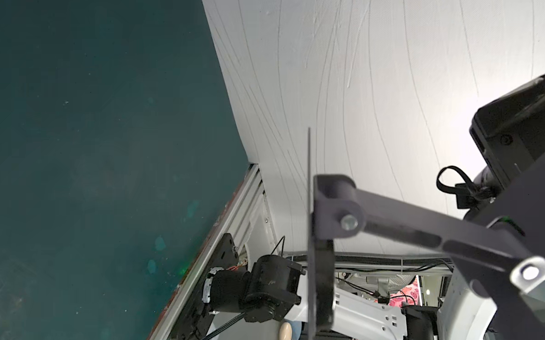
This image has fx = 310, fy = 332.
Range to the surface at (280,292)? Looks like 45 cm.
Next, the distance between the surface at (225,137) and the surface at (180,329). My estimate is 31 cm.
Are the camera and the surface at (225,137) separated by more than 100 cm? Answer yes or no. No
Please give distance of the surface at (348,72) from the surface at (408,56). Straight line: 11 cm.
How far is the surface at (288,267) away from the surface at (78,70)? I'd say 34 cm.
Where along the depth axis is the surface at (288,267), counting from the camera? About 48 cm from the camera.
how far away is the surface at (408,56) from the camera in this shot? It's 54 cm away.
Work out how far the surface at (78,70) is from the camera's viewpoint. Approximately 33 cm.
